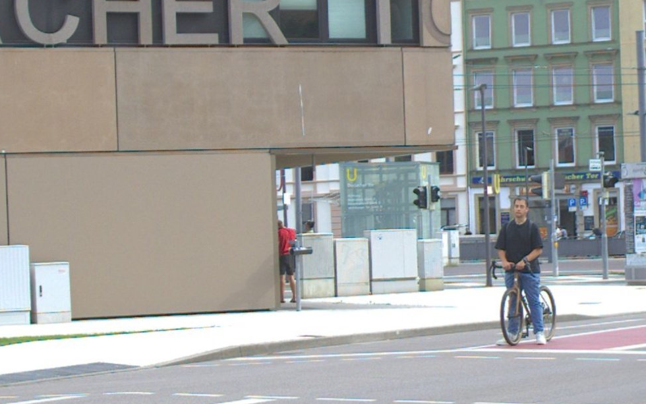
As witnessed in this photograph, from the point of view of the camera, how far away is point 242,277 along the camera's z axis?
129 feet

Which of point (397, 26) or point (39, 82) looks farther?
point (397, 26)

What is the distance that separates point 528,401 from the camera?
18705 millimetres

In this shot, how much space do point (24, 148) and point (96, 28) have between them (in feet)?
8.21

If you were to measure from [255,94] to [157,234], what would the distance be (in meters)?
3.05

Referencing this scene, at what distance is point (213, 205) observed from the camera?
39286 millimetres

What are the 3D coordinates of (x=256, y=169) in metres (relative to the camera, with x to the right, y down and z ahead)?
(-1.16, -0.56, 39.60)

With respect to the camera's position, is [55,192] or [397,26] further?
[397,26]

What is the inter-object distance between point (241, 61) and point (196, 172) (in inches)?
83.0

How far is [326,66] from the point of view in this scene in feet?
132

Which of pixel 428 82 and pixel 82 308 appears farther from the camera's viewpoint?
pixel 428 82

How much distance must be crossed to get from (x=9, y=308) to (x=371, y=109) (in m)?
7.63

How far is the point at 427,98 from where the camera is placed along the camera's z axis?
40878mm

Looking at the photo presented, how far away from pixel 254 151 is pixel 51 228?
12.8 feet

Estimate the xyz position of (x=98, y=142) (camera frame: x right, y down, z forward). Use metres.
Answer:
(-3.83, -1.02, 38.52)

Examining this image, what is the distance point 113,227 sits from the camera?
38.6 metres

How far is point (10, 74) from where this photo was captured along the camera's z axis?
38.0 m

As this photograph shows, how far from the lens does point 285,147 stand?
131 feet

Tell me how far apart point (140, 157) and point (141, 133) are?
422 millimetres

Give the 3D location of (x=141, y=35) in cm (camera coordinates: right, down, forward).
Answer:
(-315, -286, 3916)

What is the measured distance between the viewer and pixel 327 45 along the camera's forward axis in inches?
1589
